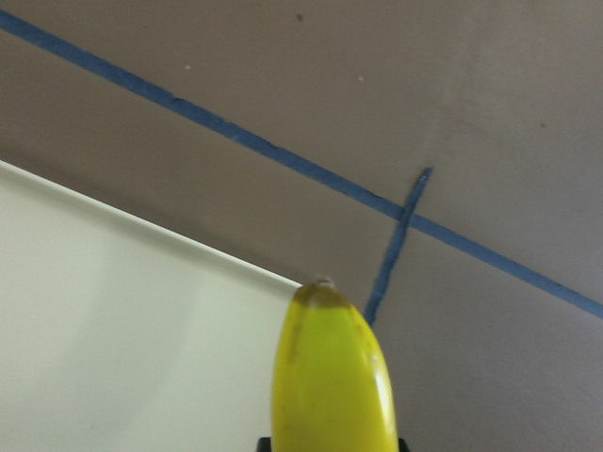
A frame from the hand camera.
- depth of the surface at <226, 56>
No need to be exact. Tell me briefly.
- Seen from the camera, the surface at <226, 56> lies at a depth of 0.27 meters.
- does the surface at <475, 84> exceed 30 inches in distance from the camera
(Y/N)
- N.
